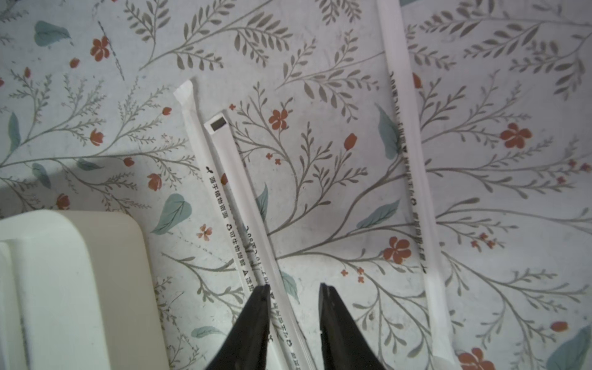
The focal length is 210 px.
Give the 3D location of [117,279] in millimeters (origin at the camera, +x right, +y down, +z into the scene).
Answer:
(-101, 53, 118)

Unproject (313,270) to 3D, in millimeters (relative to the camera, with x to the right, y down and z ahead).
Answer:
(13, 54, 134)

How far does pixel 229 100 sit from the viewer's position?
140 millimetres

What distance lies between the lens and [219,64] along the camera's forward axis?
0.463ft

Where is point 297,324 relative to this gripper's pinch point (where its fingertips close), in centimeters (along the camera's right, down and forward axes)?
(0.2, 3.7, 4.1)

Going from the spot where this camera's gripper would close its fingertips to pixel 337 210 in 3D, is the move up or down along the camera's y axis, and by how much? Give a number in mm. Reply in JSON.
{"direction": "up", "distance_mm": 33}

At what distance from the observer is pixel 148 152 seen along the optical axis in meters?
0.15

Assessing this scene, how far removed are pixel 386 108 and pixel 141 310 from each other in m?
0.19

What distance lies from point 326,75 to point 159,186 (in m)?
0.14

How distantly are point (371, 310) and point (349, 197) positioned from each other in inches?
2.66

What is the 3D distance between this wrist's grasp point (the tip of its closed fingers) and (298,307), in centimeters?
4.8

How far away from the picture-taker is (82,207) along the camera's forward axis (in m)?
0.15

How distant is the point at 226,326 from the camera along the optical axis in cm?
14.1

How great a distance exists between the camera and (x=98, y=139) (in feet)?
0.50

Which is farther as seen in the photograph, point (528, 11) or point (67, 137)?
point (67, 137)

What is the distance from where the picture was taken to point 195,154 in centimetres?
14.3

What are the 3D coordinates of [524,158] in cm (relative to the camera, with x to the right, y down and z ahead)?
(13.3, -1.2, 11.9)

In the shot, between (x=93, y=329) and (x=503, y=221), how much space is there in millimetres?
282

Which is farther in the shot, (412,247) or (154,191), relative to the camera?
(154,191)

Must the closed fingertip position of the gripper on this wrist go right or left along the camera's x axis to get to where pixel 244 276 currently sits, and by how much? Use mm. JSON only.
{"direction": "left", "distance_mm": 34}

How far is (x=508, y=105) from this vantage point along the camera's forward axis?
4.71 inches

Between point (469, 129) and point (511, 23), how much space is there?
6.0 centimetres

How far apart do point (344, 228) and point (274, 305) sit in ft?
0.22

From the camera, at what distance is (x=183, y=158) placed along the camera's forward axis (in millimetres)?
144
